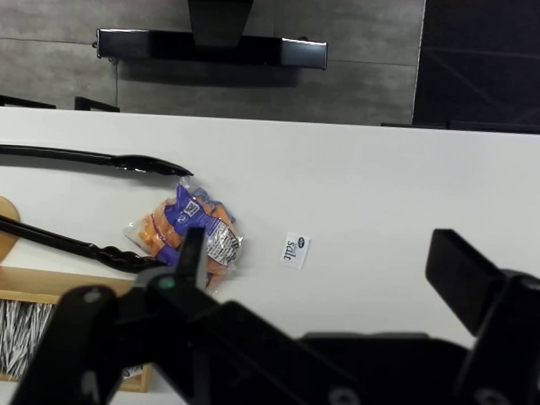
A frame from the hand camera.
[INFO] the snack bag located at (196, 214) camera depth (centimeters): 40.4
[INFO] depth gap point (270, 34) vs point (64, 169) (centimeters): 82.4
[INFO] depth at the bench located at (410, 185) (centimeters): 46.2
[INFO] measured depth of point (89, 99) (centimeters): 115.7
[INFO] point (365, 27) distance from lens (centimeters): 126.2
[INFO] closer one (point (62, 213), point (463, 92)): point (62, 213)
